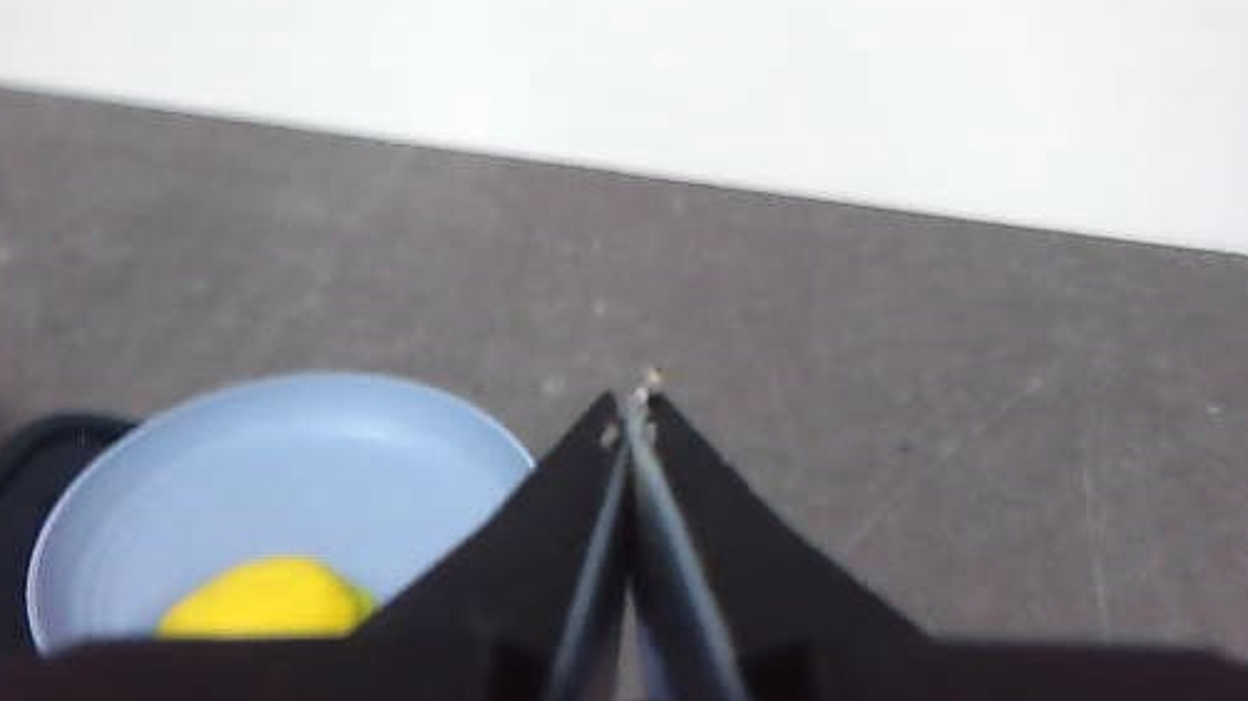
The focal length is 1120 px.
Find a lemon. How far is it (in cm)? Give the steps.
Location: (267, 605)
Endpoints: (185, 597), (371, 597)
Span in pixels = 371 − 185 = 186 px
True span ≈ 6.2 cm
Depth = focal length × true span / span in pixels = 1120 × 6.2 / 186 = 37.3 cm
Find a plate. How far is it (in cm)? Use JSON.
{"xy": [289, 483], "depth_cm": 49.4}
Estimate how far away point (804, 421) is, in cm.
59.1
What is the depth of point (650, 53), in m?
0.789
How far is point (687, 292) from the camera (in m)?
0.690
